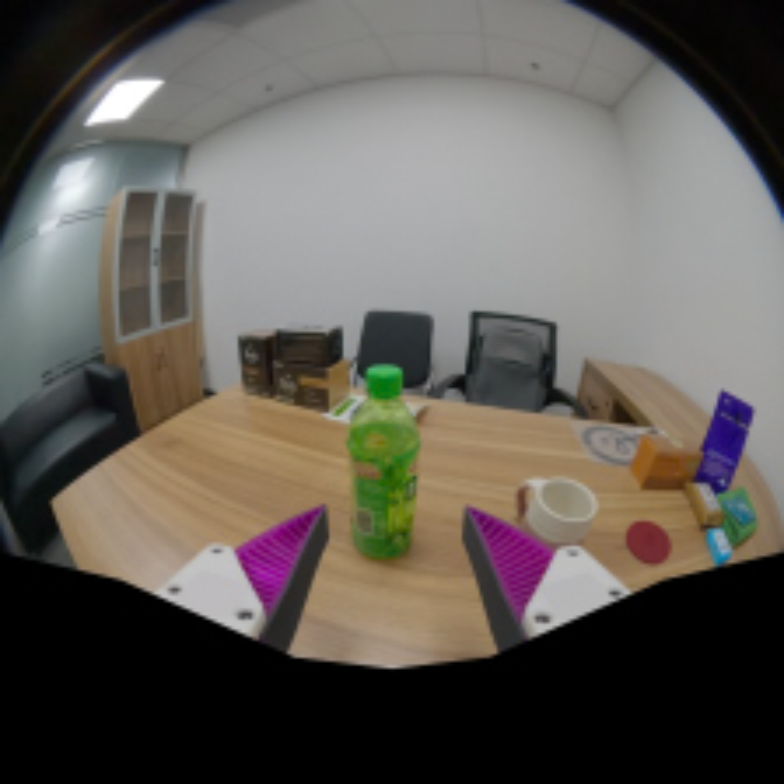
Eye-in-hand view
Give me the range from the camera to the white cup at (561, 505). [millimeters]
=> Approximately 313 mm.
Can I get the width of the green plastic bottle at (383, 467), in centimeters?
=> roughly 5.6 cm
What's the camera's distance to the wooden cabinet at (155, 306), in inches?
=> It's 74.8 in away.
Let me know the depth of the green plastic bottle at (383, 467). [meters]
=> Looks like 0.258 m.
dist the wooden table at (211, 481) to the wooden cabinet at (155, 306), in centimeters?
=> The distance is about 243.0 cm.
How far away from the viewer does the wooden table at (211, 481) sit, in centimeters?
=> The wooden table at (211, 481) sits about 40.6 cm away.
